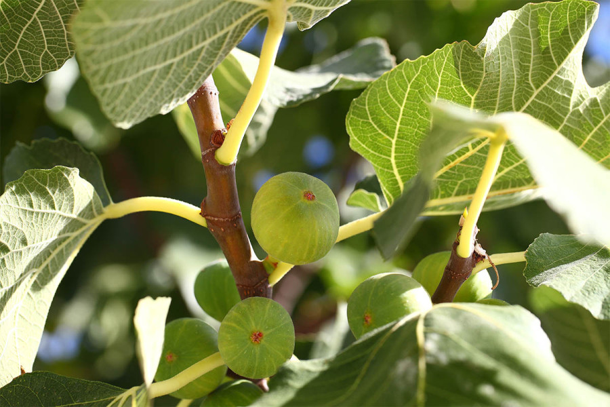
true width of the unripe fig @ (295, 218) (cm): 3.8
the unripe fig @ (295, 218)–the brown branch @ (224, 198) distance (cm): 4.1
